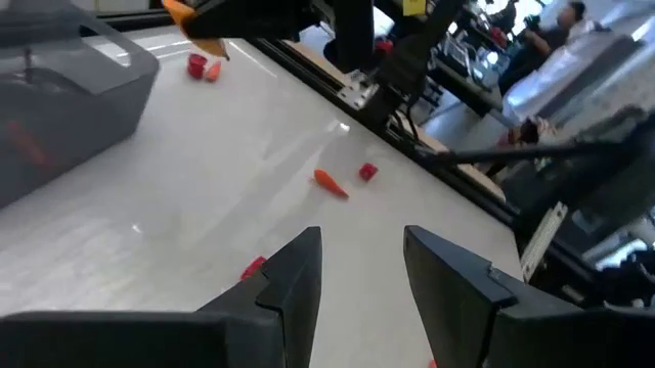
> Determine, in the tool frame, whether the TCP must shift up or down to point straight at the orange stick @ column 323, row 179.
down
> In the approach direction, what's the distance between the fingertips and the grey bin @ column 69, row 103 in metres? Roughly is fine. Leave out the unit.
0.15
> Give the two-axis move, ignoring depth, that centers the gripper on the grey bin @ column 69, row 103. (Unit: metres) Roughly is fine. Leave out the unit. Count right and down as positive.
-0.20, -0.03
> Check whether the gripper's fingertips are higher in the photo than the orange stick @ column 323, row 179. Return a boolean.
false
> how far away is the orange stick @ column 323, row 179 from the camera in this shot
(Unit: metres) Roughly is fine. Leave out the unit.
0.45
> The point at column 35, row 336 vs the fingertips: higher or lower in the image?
lower
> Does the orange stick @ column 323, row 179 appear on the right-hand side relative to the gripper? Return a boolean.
false
